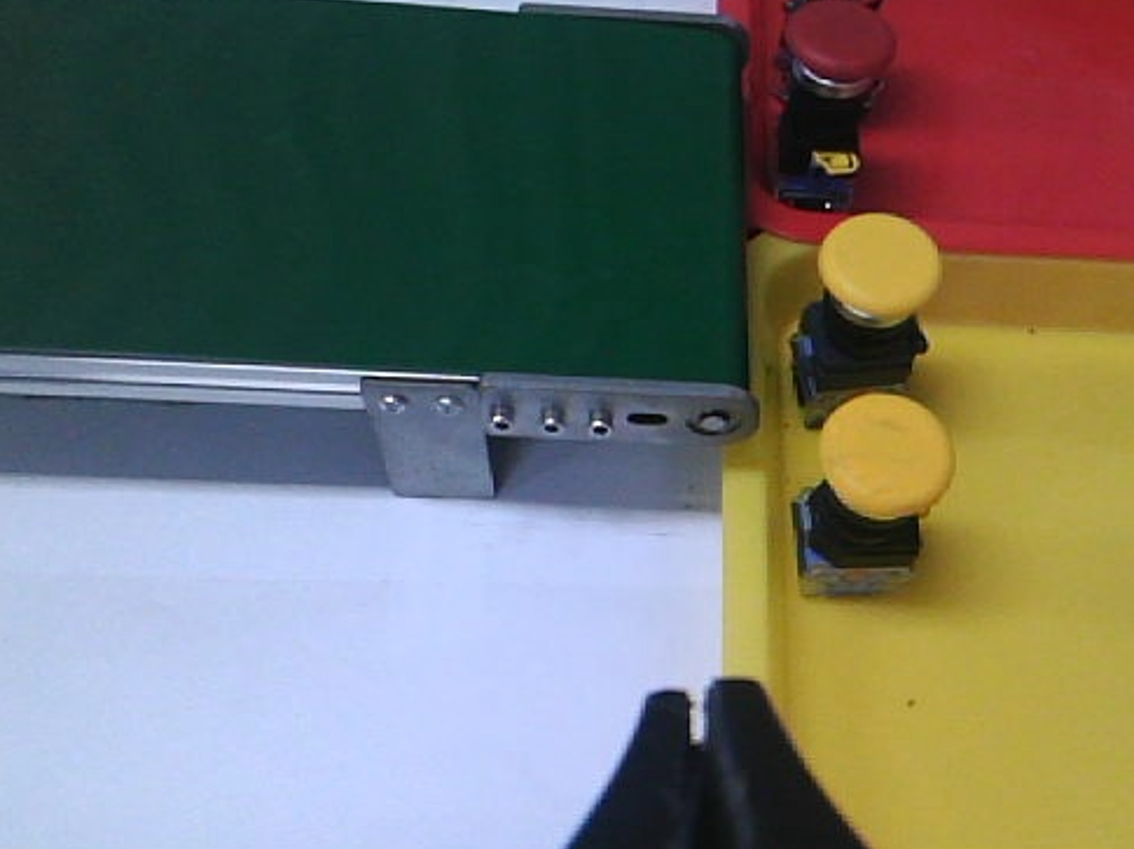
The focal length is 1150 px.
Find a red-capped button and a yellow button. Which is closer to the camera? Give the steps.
Red-capped button: pixel (840, 38), depth: about 39.2 cm
Yellow button: pixel (882, 447), depth: about 31.6 cm
Depths: 31.6 < 39.2
Answer: yellow button
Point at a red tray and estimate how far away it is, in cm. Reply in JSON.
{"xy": [1116, 92], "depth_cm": 49.9}
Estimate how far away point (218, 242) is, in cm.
34.2
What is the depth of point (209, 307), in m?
0.331
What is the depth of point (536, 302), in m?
0.341
